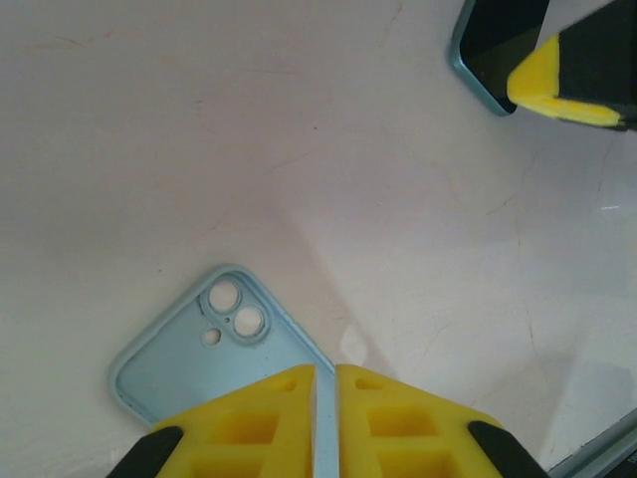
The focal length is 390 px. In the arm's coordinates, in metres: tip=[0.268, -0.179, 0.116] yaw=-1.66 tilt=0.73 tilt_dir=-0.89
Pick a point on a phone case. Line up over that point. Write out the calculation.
Phone case: pixel (171, 370)
Going straight down, the gripper lands at: (208, 322)
Error right in the picture ≈ -0.016 m
Error up in the picture ≈ -0.020 m
Picture right, in the arm's axes = (cos(yaw), sin(yaw)) = (cos(-1.66), sin(-1.66)) = (-0.089, -0.996)
Picture up, in the arm's axes = (-sin(yaw), cos(yaw)) = (0.996, -0.089)
Move = error right · picture right + error up · picture up = -0.016 · (-0.089, -0.996) + (-0.020) · (0.996, -0.089) = (-0.018, 0.018) m
New position = tip + move = (0.268, -0.179) + (-0.018, 0.018) = (0.250, -0.161) m
Distance to move = √((-0.018)² + 0.018²) = 0.025 m
Lined up to begin with (within 0.02 m)? 0.025 ≥ 0.02, so no
